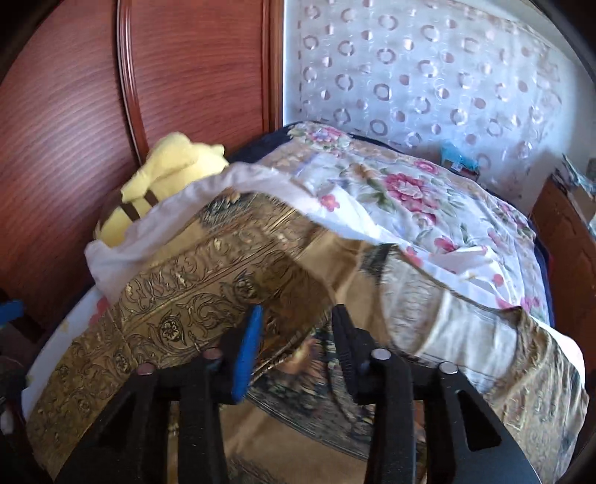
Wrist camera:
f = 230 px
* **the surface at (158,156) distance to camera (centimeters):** 38.5
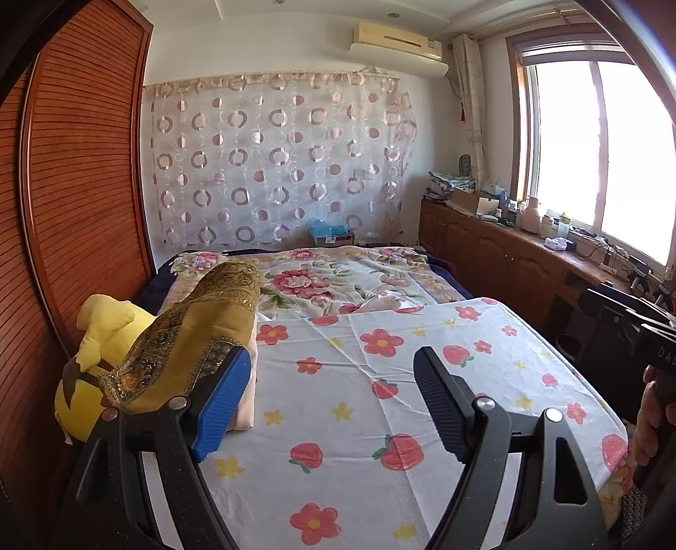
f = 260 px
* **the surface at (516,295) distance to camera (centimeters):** 124.5
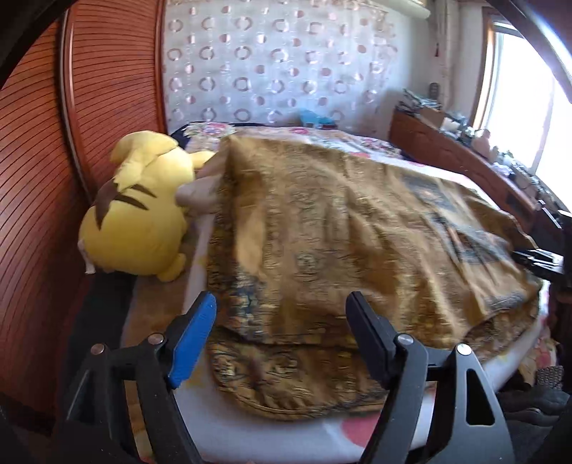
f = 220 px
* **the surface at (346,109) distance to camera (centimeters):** 180.0
